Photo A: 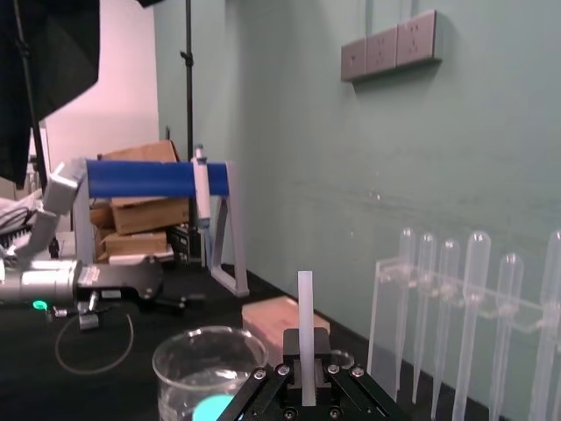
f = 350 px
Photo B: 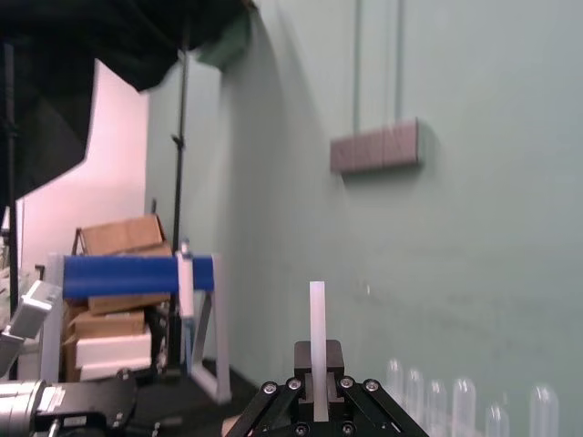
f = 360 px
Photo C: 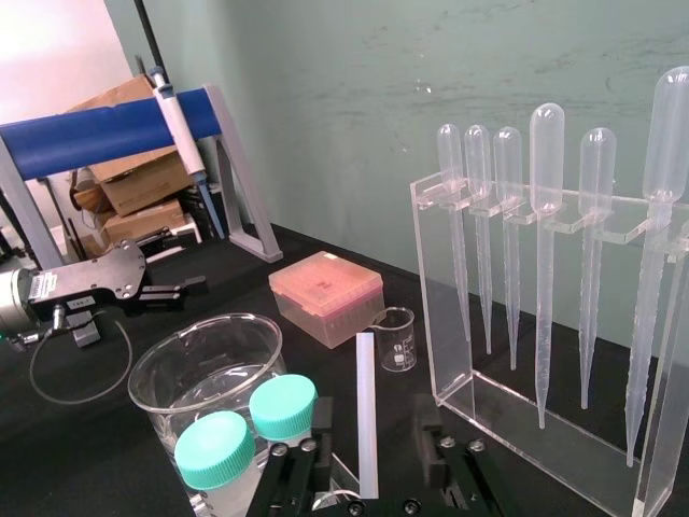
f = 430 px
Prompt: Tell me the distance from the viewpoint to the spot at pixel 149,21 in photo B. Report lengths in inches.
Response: around 43 inches

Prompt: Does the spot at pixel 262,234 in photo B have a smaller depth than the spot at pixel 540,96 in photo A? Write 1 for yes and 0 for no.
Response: 0

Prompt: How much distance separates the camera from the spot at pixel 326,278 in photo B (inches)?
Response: around 38 inches

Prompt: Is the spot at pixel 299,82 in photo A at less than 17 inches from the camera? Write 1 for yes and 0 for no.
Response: 0

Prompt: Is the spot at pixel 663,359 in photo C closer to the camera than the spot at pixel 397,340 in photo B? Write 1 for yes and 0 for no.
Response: 1

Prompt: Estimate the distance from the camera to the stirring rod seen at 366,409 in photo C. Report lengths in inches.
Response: around 6 inches

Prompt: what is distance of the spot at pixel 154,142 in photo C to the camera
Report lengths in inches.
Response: around 23 inches

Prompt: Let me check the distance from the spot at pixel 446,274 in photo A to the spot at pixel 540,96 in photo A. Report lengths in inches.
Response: around 18 inches

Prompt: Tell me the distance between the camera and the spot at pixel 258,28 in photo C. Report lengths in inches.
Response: around 43 inches

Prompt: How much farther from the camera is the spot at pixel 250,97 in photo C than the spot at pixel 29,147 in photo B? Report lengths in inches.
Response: 7 inches

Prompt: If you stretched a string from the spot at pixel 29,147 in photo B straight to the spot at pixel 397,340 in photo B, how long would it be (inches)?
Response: around 47 inches

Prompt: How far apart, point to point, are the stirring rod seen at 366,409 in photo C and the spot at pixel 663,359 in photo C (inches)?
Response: around 5 inches

